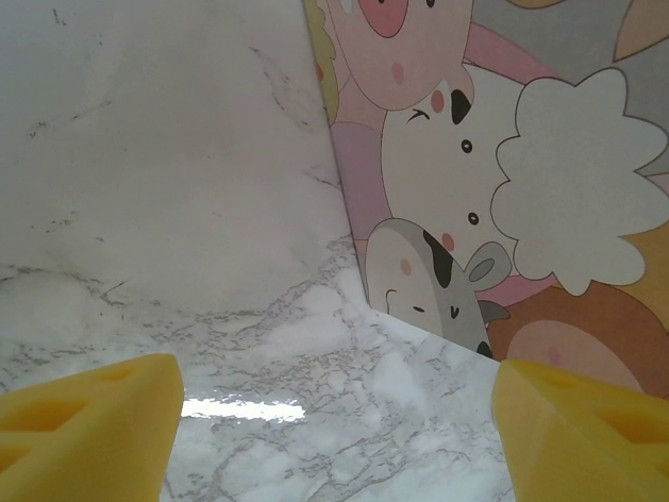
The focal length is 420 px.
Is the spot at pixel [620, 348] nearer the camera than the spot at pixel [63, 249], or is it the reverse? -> spot at pixel [620, 348]
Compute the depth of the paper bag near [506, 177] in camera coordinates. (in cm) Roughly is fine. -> 10
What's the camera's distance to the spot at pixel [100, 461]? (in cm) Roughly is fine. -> 7
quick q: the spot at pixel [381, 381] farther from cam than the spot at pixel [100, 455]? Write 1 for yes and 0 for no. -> 1
